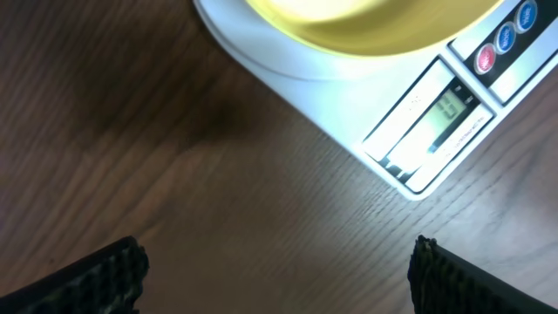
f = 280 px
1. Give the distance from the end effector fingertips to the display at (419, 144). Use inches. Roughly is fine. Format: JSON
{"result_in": 5}
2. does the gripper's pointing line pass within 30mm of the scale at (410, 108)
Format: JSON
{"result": false}
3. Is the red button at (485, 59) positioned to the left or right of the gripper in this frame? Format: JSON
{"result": "right"}
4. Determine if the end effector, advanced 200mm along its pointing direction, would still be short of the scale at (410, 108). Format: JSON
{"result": false}
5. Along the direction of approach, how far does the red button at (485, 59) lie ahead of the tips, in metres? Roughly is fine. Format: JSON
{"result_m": 0.10}
